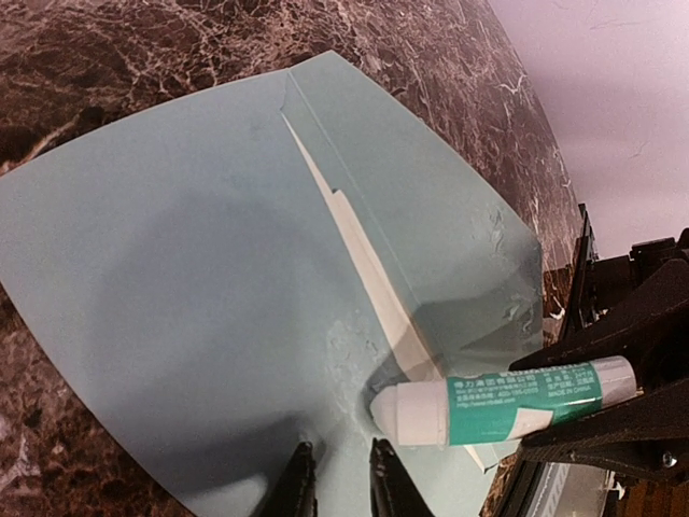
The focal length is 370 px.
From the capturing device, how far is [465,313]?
14.3 cm

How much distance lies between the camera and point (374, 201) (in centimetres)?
13.3

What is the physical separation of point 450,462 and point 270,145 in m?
0.144

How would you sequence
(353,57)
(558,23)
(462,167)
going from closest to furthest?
(462,167) < (353,57) < (558,23)

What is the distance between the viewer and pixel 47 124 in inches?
2.57

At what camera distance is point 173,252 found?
8.3 centimetres

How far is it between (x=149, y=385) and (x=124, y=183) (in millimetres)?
47

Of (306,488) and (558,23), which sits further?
(558,23)

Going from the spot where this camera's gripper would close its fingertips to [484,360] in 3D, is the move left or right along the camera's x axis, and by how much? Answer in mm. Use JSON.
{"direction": "right", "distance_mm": 63}

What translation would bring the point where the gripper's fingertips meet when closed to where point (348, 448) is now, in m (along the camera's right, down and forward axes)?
(0.002, 0.005, 0.012)

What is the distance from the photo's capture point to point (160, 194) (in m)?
0.083

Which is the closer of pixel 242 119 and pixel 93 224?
pixel 93 224

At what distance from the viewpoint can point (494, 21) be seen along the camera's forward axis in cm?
40.1

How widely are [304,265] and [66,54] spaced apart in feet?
0.302

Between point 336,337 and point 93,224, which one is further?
point 336,337

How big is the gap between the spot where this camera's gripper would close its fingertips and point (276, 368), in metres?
0.031

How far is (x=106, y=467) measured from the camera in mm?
62

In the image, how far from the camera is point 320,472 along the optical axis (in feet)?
0.244

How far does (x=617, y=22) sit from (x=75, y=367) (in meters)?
0.690

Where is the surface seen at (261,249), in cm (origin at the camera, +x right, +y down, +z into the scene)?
(-2.0, -0.3, 9.9)

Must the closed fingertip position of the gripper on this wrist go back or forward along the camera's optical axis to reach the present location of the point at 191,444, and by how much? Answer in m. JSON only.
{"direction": "back", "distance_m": 0.017}

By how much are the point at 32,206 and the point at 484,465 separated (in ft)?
0.684

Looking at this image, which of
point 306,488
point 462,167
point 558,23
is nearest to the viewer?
point 306,488

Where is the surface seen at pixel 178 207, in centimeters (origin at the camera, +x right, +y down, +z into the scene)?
(-3.9, -1.3, 8.5)

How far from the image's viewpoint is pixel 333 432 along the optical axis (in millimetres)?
102

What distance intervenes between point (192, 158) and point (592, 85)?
0.607 metres

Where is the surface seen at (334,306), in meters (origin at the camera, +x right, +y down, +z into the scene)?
(0.000, 0.014, 0.113)
